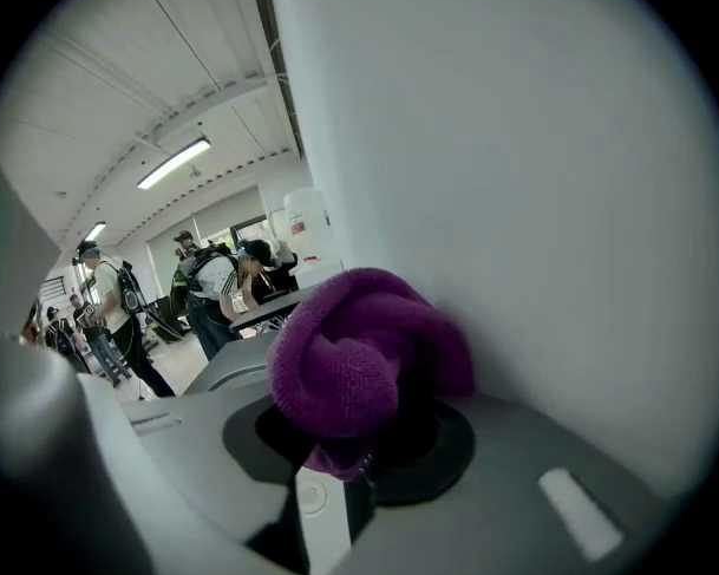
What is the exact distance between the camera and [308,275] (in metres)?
1.090

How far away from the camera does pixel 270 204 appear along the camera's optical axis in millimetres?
3319

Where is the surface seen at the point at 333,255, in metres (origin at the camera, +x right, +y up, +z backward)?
(-0.167, 0.204, -1.124)

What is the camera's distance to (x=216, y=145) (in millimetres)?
1873

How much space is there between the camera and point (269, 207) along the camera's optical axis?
10.928 feet

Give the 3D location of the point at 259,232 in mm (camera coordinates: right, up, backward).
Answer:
(-2248, 1238, -3589)

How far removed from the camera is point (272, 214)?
10.107ft

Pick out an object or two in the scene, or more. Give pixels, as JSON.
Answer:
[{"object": "cloth", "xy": [361, 359]}]

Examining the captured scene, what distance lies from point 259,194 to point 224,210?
0.923 m

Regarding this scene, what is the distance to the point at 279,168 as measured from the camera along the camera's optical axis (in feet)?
10.079

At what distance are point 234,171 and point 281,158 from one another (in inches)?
41.96

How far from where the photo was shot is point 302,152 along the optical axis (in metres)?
2.955

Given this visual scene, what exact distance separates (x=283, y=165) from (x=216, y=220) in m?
2.012

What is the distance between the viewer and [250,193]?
10.771ft

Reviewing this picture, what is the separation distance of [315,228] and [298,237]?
0.422 ft
